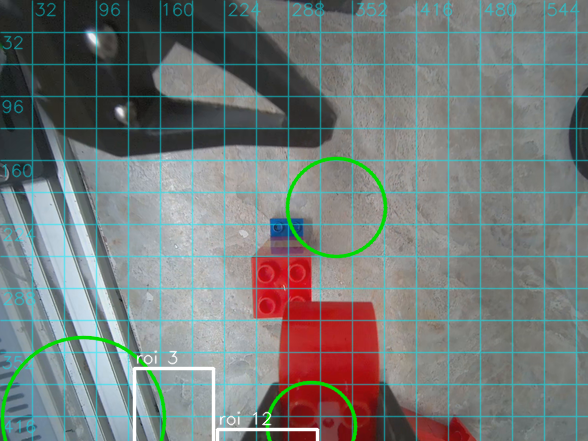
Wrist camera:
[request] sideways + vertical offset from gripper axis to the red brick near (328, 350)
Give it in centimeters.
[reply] Left by 0.0 cm and up by 2.2 cm
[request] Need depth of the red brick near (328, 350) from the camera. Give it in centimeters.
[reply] Approx. 8.4 cm
